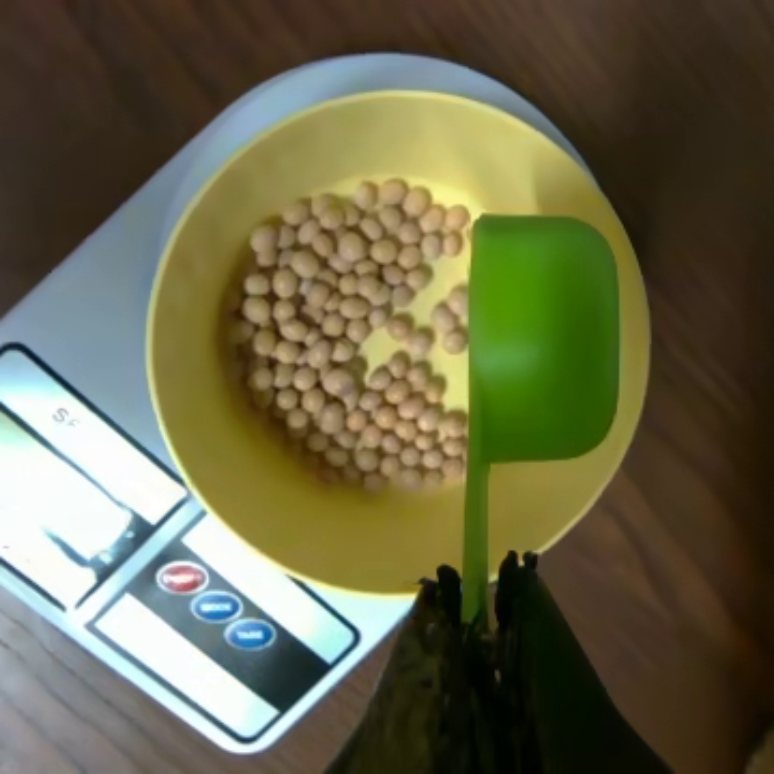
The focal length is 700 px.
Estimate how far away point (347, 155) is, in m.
0.172
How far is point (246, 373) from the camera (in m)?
0.183
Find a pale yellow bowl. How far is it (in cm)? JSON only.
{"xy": [179, 409], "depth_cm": 15.5}
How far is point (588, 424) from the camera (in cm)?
10.9
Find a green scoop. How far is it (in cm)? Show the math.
Pixel: (538, 334)
Edge pixels: (469, 420), (611, 423)
Apparent size = sqrt((611 - 469)**2 + (423 - 420)**2) = 142 px
True size ~ 2.3 cm
Distance = focal length * true size / apparent size = 700 * 2.3 / 142 = 11.3 cm
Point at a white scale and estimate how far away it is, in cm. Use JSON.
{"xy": [37, 420], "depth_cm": 20.0}
